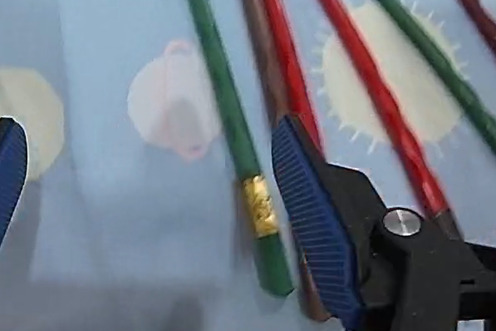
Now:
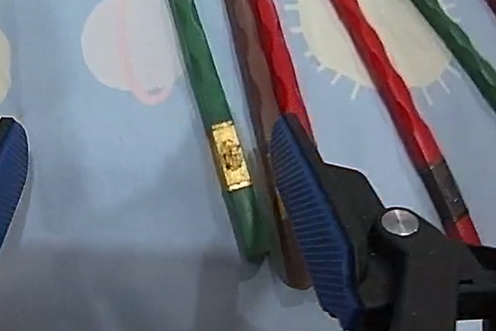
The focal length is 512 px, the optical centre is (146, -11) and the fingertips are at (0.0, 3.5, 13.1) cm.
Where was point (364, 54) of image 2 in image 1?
[381, 112]
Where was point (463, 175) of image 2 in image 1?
[466, 222]
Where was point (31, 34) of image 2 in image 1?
[81, 94]
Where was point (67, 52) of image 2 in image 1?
[115, 112]
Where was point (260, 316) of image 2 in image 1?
out of view
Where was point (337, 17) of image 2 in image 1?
[358, 77]
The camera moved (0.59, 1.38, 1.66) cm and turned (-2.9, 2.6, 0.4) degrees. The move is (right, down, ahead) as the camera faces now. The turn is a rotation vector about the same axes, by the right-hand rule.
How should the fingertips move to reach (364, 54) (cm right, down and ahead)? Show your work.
Same point in image 1: (381, 112)
Lens distortion: too large to triangulate
Depth by eye ≈ 15.4 cm
Right of the camera ≈ 7.0 cm
Down from the camera ≈ 2.1 cm
From the fingertips = (right, down, depth) − fingertips = (7.0, 2.1, 15.4) − (0.0, 3.5, 13.1) = (7.0, -1.4, 2.3) cm
Between the fingers? no
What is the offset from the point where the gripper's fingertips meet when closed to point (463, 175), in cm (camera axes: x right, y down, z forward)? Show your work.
Same point in image 1: (466, 222)
Lens distortion: too large to triangulate
Depth by eye ≈ 13.1 cm
Right of the camera ≈ 10.0 cm
Down from the camera ≈ 5.9 cm
From the fingertips = (right, down, depth) − fingertips = (10.0, 5.9, 13.1) − (0.0, 3.5, 13.1) = (10.0, 2.4, 0.0) cm
Between the fingers? no
